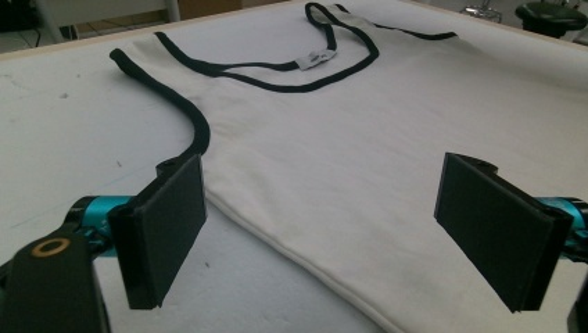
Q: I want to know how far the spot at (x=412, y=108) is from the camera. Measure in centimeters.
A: Close to 24.3 cm.
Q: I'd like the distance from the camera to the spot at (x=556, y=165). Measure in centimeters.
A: It's roughly 19.7 cm from the lens.
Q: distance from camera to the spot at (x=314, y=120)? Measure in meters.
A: The depth is 0.219 m.
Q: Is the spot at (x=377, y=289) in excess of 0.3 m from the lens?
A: no
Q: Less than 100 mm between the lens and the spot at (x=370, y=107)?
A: no
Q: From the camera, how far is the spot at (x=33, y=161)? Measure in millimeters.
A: 167 mm from the camera.
